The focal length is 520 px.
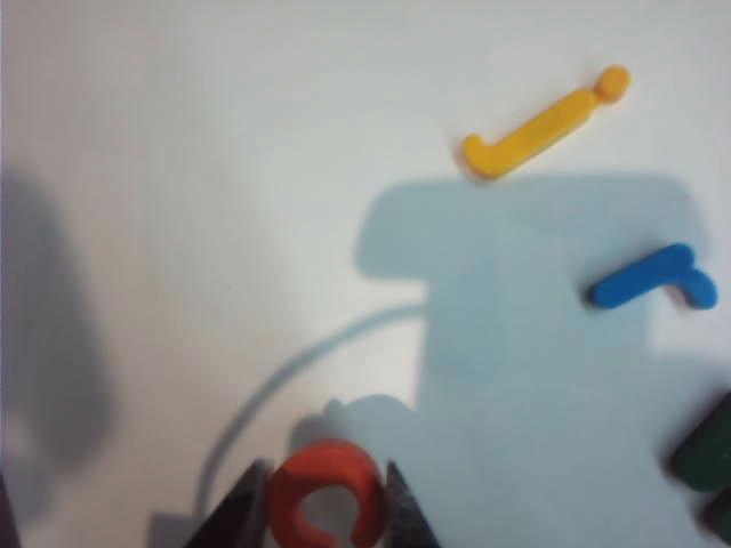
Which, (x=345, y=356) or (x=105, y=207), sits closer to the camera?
(x=345, y=356)

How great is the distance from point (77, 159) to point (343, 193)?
0.285 ft

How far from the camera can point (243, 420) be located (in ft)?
0.466

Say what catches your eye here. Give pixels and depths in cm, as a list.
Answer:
- orange-red letter (328, 462): 10.1 cm

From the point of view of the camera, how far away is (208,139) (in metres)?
0.151

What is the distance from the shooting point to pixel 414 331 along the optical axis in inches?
5.25

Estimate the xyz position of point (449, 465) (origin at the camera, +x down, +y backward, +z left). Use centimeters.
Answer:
(4.8, -12.9, -1.9)

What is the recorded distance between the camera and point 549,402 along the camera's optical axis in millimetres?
125

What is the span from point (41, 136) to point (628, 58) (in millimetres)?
171

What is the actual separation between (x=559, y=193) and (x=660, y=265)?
2.8cm

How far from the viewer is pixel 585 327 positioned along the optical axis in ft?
0.407

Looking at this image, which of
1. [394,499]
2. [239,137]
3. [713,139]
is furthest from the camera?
[239,137]

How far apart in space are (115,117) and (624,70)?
14.2 cm

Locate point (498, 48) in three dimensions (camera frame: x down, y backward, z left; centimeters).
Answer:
(-5.7, -13.3, -3.2)

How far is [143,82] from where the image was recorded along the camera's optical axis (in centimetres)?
15.7

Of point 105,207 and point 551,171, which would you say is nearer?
point 551,171

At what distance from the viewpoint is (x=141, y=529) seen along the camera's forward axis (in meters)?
0.147

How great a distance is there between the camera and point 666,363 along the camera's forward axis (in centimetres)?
12.0
